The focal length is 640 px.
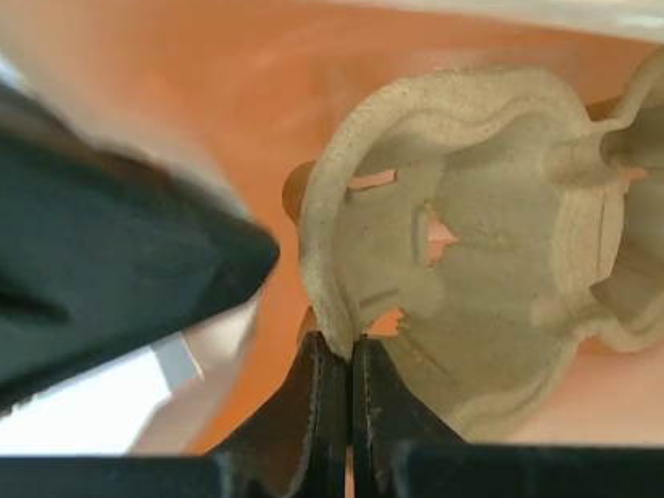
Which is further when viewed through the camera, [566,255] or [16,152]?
[566,255]

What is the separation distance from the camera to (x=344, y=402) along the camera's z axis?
4.00 inches

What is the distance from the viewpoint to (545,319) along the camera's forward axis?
194 mm

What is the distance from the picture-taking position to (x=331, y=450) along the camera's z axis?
0.081 m

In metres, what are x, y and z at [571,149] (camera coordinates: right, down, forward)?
(0.070, -0.029, 0.182)

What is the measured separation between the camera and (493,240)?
7.66 inches

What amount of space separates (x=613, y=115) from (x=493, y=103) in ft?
0.192

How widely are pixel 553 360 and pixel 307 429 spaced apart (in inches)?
4.96

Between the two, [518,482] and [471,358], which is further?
[471,358]

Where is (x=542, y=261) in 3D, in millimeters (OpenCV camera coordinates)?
(64, 4, 190)

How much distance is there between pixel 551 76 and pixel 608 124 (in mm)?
36

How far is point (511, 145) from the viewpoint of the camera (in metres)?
0.180

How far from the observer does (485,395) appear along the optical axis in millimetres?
180

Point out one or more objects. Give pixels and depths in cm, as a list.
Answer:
- moulded pulp cup carrier [522, 249]: 19.1 cm

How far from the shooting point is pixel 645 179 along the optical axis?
0.250m

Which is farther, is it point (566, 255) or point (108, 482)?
point (566, 255)

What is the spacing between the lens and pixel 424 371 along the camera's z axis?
18.2cm

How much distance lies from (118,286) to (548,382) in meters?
0.140
